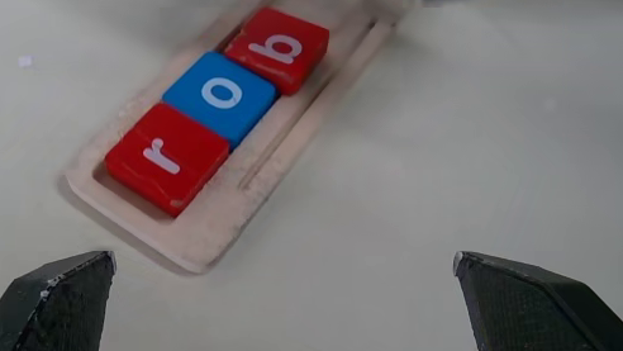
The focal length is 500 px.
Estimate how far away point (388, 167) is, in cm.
18.5
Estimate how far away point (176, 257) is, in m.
0.16
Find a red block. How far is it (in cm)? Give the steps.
Position in the image: (279, 46)
Edges: (248, 23), (313, 67)
Span in the image = √((313 − 248)² + (67 − 23)²) = 78 px
Actual span ≈ 3.2 cm
Distance from the camera = focal length × actual span ÷ span in the image = 500 × 3.2 ÷ 78 = 20.5 cm
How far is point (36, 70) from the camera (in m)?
0.19
